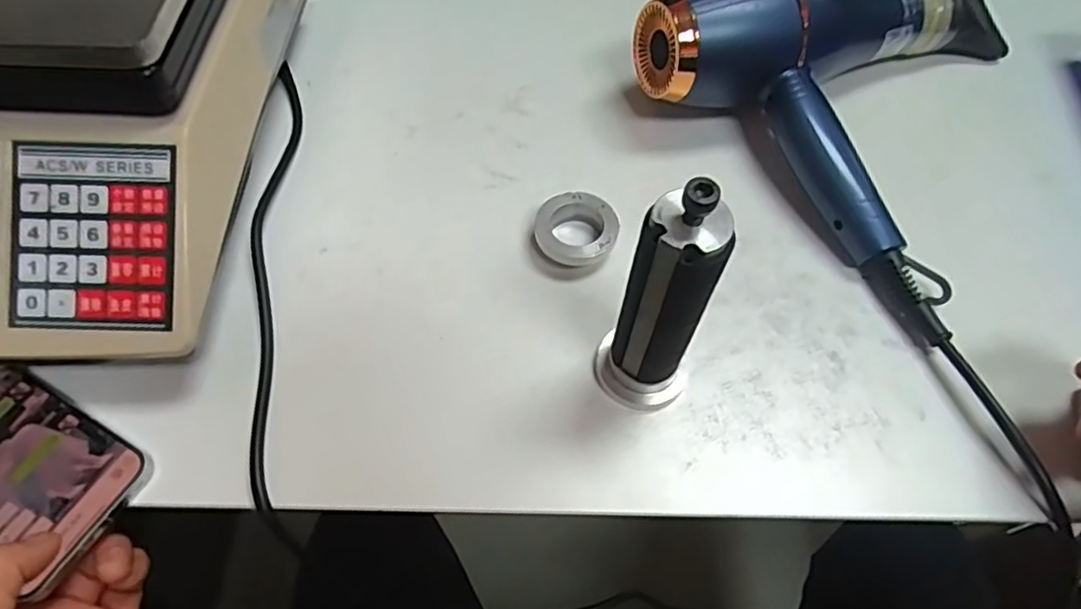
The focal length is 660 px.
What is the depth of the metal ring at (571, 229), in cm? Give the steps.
Edge pixels: (533, 229), (619, 229)
Physical size ~ 5.2 cm
Size in the image = 619 - 533 = 86 px
Distance from the camera = focal length * physical size / size in the image = 660 * 5.2 / 86 = 39.9 cm
